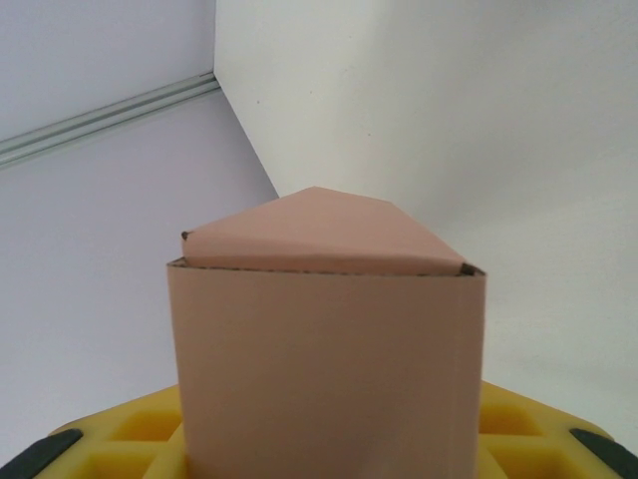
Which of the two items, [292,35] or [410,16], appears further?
[292,35]

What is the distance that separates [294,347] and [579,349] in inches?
11.94

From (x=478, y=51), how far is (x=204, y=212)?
619mm

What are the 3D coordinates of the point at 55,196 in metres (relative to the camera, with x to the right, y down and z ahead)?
(-0.476, -0.076, 0.690)

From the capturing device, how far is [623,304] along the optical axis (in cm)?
23.3

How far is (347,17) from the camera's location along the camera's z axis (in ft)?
1.102

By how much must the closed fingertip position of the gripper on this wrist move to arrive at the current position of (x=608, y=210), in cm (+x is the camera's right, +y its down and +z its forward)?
(15.9, -5.2, 12.1)

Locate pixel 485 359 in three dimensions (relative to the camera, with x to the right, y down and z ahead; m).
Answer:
(0.166, 0.122, 0.389)

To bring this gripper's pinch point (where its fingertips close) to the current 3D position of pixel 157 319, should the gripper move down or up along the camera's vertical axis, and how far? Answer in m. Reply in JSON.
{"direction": "down", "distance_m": 0.111}

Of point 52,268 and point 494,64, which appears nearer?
point 494,64

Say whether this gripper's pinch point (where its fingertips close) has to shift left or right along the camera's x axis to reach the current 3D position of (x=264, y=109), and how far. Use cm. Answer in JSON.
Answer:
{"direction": "left", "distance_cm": 9.0}

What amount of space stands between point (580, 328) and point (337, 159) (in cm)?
30.6

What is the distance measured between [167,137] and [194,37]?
0.200 m

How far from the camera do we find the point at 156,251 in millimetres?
722

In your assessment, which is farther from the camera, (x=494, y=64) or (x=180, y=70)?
(x=180, y=70)

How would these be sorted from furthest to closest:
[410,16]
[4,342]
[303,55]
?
[4,342], [303,55], [410,16]

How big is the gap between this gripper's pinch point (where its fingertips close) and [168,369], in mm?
689

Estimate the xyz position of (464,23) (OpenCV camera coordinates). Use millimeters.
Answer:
(89, -134, 241)

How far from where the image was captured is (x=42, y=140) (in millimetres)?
677

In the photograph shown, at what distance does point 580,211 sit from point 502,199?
55 millimetres

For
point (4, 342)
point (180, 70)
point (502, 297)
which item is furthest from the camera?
point (180, 70)

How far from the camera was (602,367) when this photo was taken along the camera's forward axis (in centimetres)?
26.8

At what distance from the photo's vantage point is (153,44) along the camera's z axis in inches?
24.48

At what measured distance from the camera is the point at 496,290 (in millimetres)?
329

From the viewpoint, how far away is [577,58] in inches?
7.64

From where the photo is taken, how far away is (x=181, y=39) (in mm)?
645

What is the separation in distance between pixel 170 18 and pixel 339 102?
0.360 m
